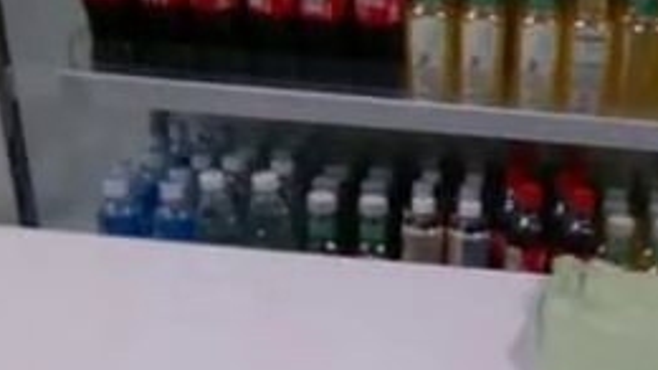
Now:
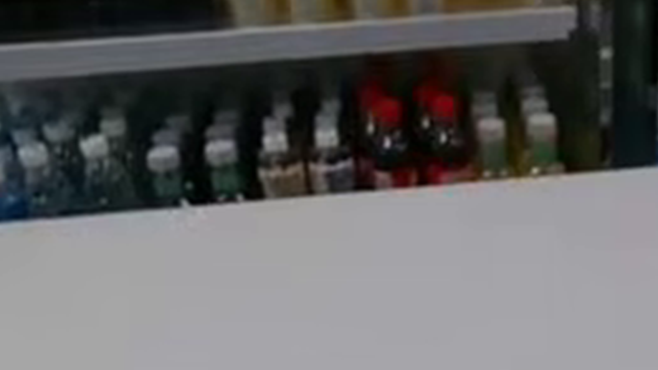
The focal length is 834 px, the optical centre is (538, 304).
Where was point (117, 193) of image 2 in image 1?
[275, 227]
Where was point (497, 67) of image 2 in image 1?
[626, 169]
